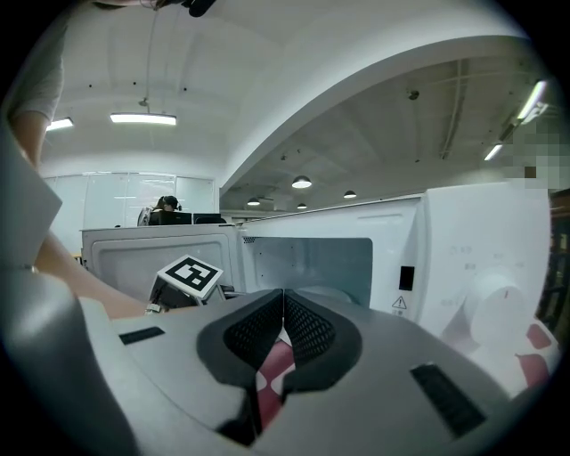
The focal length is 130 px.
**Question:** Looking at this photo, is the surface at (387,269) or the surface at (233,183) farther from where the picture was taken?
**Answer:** the surface at (233,183)

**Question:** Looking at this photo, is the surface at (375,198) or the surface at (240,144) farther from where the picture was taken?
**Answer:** the surface at (375,198)

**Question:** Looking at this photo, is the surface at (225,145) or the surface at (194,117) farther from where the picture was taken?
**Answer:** the surface at (225,145)

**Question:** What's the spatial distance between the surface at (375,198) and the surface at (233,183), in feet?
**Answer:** 17 ft

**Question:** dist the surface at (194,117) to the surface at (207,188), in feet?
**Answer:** 6 ft

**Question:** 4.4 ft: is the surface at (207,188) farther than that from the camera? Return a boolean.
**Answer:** true

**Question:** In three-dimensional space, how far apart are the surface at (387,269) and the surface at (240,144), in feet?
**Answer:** 10 ft

